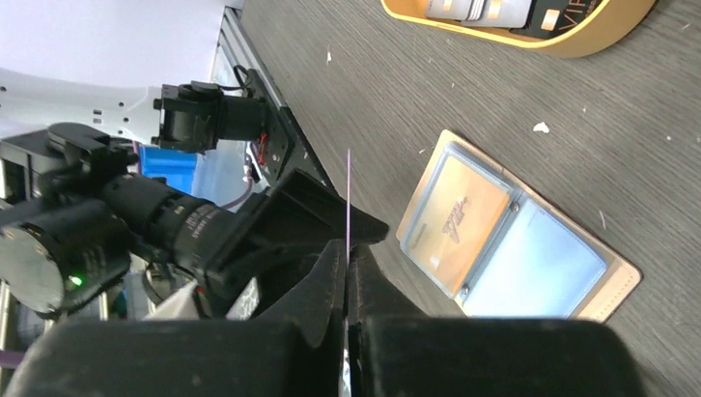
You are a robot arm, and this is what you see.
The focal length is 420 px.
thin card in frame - yes
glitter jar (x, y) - glitter jar not found
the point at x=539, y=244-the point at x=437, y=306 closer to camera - the point at x=539, y=244
